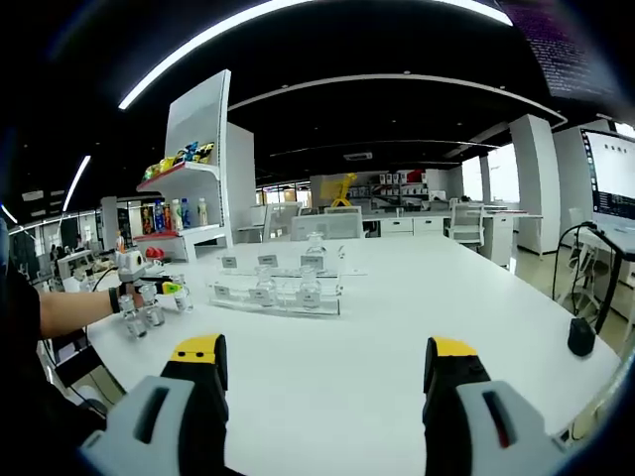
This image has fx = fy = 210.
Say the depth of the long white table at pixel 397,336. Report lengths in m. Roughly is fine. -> The depth is 0.31 metres.
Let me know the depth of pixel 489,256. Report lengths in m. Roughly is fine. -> About 2.24 metres from the camera.
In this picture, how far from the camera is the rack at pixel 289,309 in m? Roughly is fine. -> 0.43 metres.
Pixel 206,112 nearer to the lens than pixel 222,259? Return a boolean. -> false
